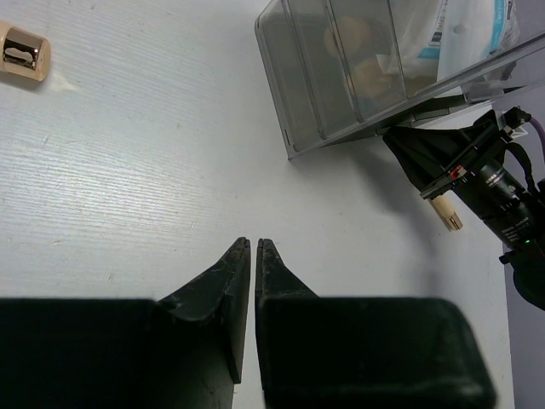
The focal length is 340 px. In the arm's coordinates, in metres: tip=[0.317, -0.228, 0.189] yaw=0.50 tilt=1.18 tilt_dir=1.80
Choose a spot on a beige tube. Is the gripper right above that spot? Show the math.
Beige tube: at (25, 50)
Spot straight below the gripper: (152, 261)
Gap right in the image ≈ -0.111 m
Gap up in the image ≈ 0.146 m
Image right, in the arm's axes = (cos(yaw), sin(yaw)) = (cos(0.50), sin(0.50)) = (0.878, 0.479)
Image up, in the arm's axes = (-sin(yaw), cos(yaw)) = (-0.479, 0.878)
Move = gap right · image right + gap up · image up = -0.111 · (0.878, 0.479) + 0.146 · (-0.479, 0.878) = (-0.167, 0.075) m
New position = tip + move = (0.317, -0.228) + (-0.167, 0.075) = (0.150, -0.153) m
Distance to move = √((-0.167)² + 0.075²) = 0.183 m
Lined up (within 0.02 m)? 0.183 ≥ 0.02, so no
